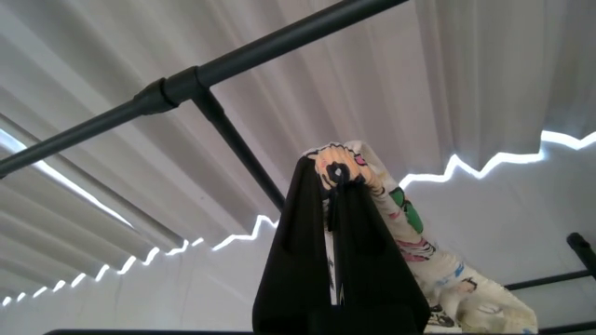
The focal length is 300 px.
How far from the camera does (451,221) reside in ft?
4.075

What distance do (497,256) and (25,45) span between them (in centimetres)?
161.8

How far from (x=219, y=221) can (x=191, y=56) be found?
2.752 ft

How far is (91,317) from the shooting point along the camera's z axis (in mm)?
1691

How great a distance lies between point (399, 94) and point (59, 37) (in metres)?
0.962

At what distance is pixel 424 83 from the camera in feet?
3.065

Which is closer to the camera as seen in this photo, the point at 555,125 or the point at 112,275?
the point at 555,125

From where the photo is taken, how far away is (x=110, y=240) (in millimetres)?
1594

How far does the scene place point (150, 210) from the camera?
4.556 ft

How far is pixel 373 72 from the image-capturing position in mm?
902

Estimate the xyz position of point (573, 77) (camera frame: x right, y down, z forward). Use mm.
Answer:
(865, -281, 921)

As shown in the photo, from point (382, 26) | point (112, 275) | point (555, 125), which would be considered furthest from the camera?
point (112, 275)

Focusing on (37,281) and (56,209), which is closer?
(56,209)

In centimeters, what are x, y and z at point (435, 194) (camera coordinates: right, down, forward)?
(62.5, 11.0, 131.9)

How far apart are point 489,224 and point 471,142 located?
1.093ft

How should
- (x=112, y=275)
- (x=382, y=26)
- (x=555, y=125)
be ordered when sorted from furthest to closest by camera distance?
(x=112, y=275), (x=555, y=125), (x=382, y=26)

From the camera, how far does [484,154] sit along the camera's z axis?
1.183 m

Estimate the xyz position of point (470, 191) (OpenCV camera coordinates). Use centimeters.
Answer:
(75.5, 9.4, 127.2)

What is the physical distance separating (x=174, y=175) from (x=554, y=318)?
1.392 m

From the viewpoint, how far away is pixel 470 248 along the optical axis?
1.160 metres

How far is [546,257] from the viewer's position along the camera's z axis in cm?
104.8

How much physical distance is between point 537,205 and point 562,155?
0.251m
